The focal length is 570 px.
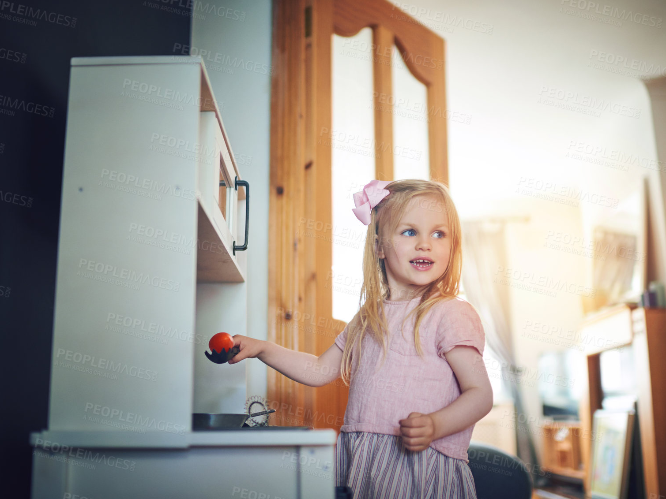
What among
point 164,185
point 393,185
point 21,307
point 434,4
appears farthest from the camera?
point 434,4

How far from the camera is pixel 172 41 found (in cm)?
193

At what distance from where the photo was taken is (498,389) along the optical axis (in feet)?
20.5

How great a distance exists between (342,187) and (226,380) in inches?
33.6

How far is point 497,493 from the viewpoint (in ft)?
4.91

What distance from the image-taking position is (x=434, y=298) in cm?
134

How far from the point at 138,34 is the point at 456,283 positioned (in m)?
1.14

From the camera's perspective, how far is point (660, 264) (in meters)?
3.93

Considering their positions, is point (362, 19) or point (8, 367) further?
point (362, 19)

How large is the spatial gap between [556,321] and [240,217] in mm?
5212

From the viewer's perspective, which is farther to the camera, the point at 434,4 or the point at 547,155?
the point at 547,155

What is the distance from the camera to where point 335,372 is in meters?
1.43

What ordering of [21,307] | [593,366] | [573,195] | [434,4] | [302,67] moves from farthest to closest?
[573,195]
[593,366]
[434,4]
[302,67]
[21,307]

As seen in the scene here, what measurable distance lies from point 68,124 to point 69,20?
19.3 inches

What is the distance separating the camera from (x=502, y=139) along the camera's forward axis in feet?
15.7

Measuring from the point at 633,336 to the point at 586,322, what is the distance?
3.04 feet

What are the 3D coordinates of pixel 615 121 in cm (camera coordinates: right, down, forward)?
(221, -101, 451)

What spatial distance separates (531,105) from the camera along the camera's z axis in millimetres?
4244

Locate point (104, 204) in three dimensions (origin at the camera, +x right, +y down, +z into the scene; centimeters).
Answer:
(-35, -7, 89)

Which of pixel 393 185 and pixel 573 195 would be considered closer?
pixel 393 185

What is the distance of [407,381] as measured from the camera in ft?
4.10

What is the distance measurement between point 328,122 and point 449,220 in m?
0.79

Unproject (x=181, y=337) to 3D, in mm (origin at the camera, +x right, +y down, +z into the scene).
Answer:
(-222, 128, 842)
